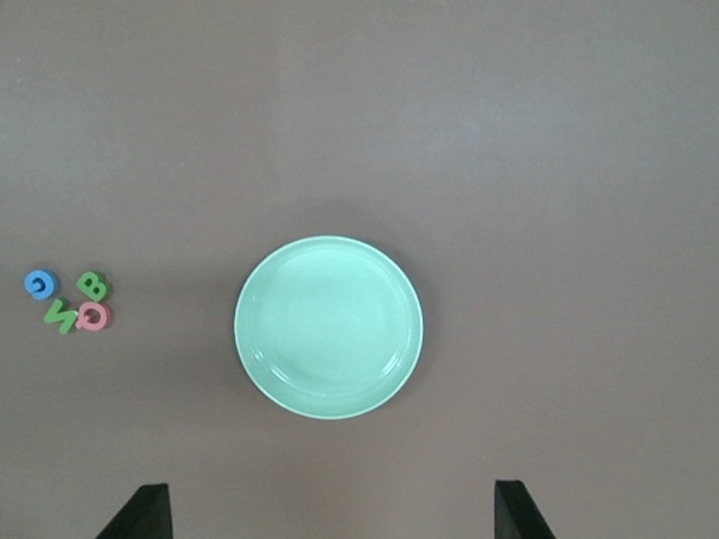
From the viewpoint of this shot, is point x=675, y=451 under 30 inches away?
Yes.

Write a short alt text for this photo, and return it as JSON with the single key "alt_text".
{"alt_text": "Overhead view of a round dish and a small cluster of colourful toy letters on a plain grey-brown surface"}

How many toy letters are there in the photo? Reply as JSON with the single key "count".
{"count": 4}

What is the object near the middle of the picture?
A mint green plate

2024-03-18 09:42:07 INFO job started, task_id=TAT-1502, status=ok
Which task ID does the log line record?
The log line records the task ID TAT-1502.

